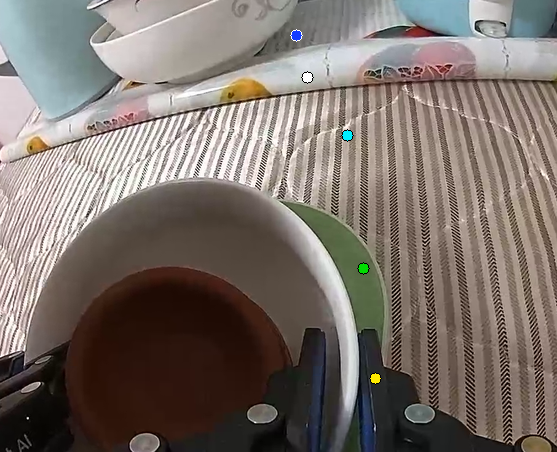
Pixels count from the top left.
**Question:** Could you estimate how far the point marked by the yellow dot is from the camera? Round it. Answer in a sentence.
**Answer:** I'd estimate 0.08m.

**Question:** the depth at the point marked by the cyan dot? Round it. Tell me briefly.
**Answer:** 0.23m or so.

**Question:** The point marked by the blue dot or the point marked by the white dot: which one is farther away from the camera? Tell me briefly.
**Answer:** the point marked by the blue dot

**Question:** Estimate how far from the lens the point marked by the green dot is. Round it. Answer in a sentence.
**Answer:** The depth is 0.13m.

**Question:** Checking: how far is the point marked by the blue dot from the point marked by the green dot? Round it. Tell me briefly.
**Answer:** About 0.27m apart.

